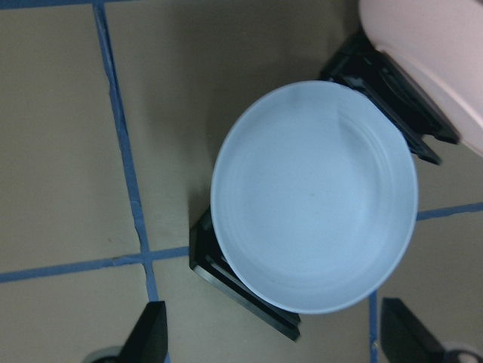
Q1. Check whether the plate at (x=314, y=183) lies right of the TCP.
A1. yep

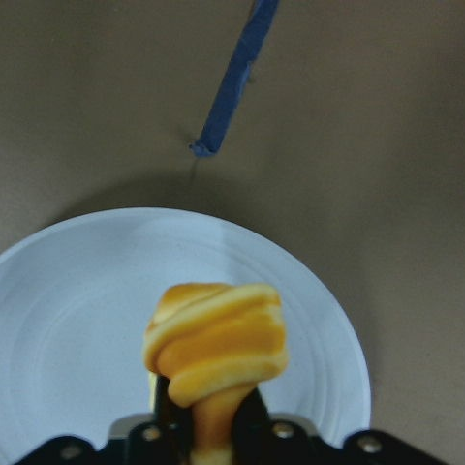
Q2. Check whether the plate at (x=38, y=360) lies right of the TCP.
A2. nope

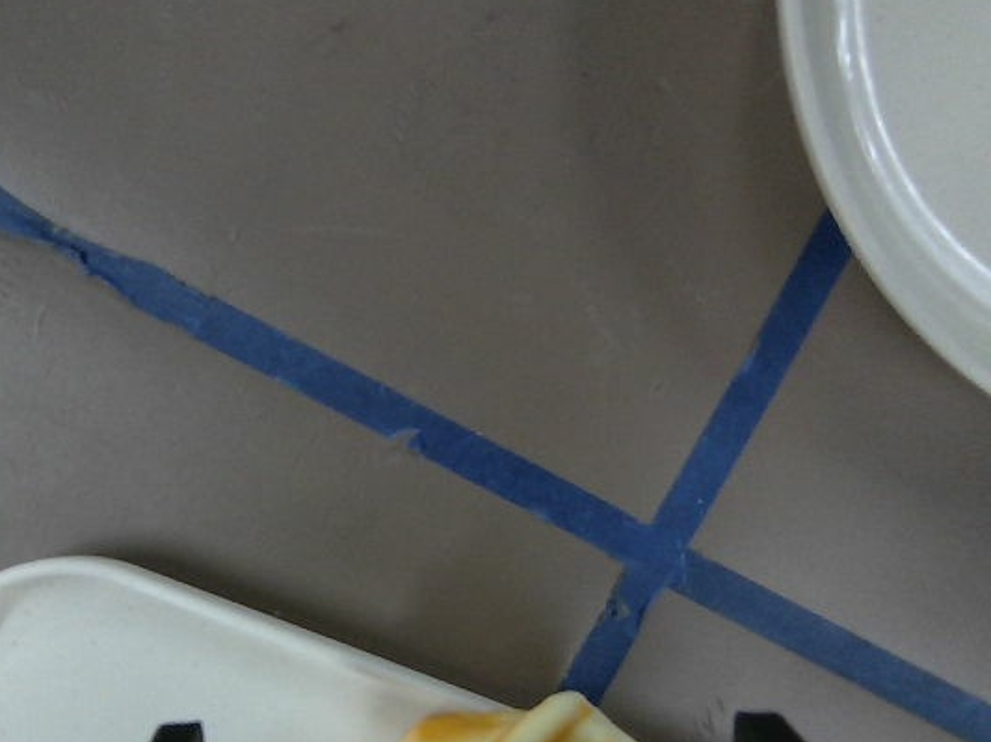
Q3. Check whether the plate at (x=47, y=675) lies right of the TCP.
A3. nope

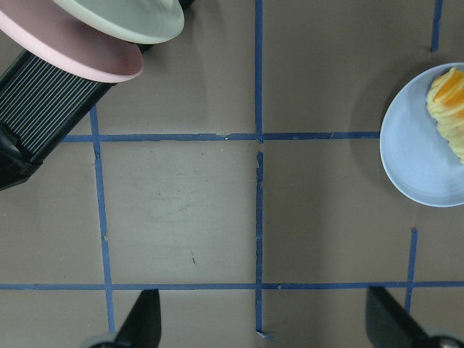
Q4. Check whether the plate at (x=421, y=164) lies right of the TCP.
A4. yep

